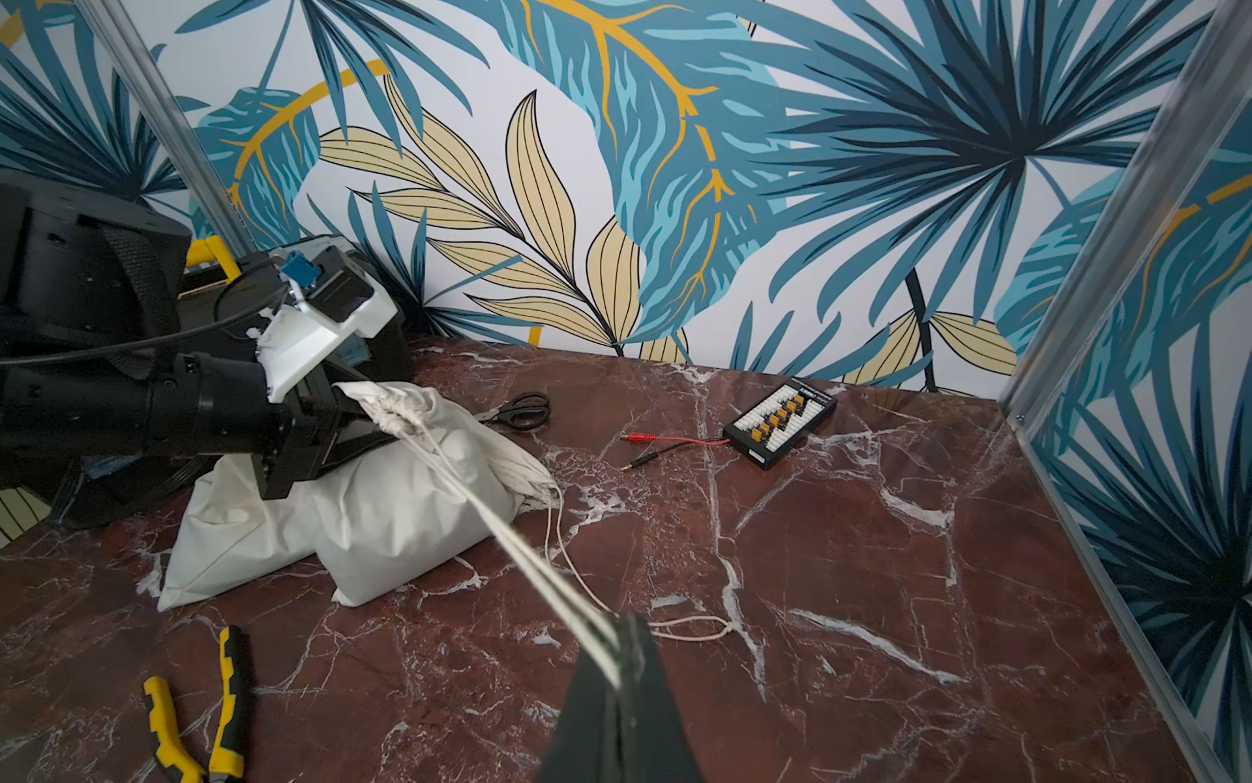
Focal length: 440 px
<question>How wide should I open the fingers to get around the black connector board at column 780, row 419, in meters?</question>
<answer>0.07 meters</answer>
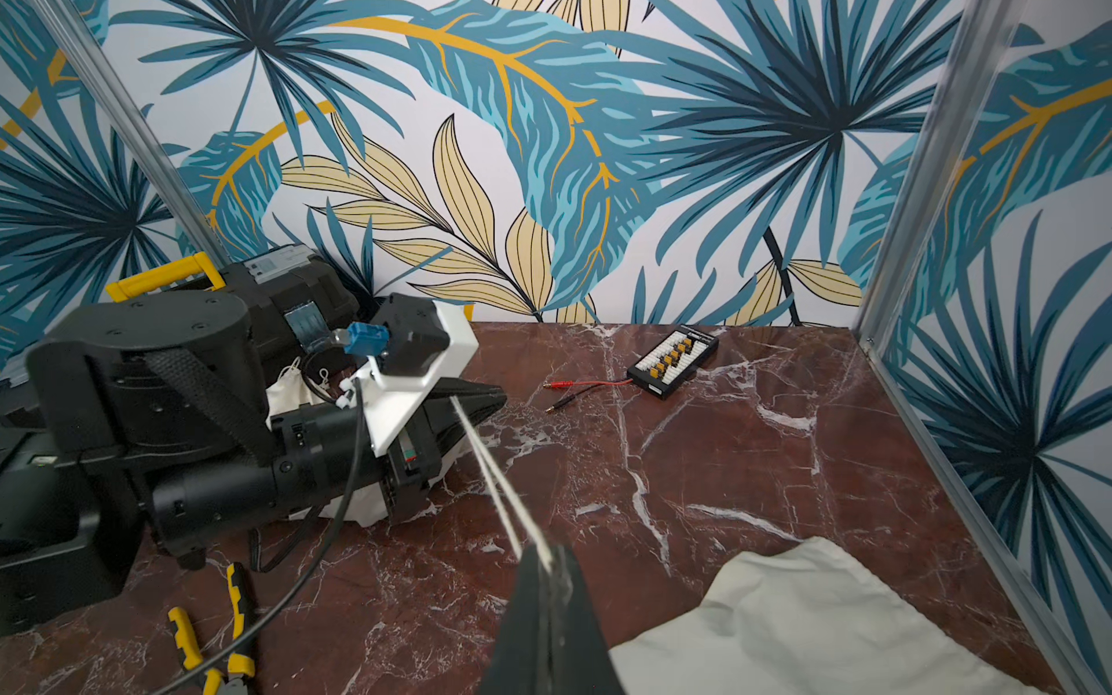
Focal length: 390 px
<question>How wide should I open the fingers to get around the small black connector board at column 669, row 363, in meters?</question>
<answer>0.07 meters</answer>
